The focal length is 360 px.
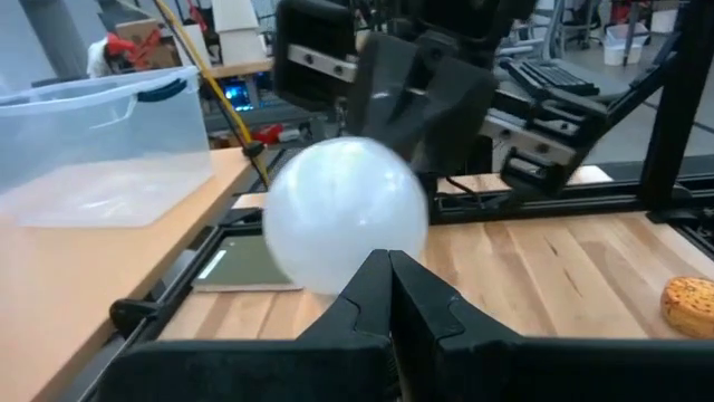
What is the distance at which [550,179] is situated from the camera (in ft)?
0.643

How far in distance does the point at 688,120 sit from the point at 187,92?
0.870 m

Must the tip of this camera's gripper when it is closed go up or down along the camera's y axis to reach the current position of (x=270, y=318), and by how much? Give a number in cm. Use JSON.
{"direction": "down", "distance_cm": 12.9}

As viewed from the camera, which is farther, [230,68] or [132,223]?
[230,68]

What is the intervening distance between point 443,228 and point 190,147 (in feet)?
1.933

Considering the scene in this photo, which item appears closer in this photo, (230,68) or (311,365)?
(311,365)

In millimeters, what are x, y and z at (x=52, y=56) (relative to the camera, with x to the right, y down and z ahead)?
(-4140, -1998, 4826)

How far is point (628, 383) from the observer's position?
0.036 meters

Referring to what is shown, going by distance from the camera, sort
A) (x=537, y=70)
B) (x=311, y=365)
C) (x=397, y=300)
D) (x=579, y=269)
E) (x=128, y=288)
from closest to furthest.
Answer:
(x=311, y=365), (x=397, y=300), (x=579, y=269), (x=128, y=288), (x=537, y=70)

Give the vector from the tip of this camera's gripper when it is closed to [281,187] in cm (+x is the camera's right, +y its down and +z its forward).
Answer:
(-4.0, -2.6, 3.0)

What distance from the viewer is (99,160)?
0.654m

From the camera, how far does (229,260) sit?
58.1 centimetres

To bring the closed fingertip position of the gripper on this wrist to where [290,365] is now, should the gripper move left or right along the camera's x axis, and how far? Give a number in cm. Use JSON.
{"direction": "left", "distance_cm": 1.7}

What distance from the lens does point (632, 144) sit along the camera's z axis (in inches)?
95.04

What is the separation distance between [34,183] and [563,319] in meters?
0.947

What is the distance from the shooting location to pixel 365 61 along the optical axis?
0.176 meters

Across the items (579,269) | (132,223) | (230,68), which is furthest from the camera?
(230,68)

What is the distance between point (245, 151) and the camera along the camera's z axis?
0.966m

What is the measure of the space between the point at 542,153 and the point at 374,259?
13.8 cm

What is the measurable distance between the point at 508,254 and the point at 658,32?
17.430ft

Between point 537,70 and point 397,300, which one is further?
point 537,70

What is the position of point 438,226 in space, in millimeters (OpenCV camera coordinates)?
(133, 36, 609)

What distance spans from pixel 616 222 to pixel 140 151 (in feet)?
2.740

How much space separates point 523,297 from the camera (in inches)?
17.47

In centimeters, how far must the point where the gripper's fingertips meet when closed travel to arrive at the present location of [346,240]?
2.7

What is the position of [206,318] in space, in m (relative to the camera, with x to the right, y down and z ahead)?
(-0.206, 0.154, 0.485)

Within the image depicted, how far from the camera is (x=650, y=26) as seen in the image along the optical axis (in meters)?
4.226
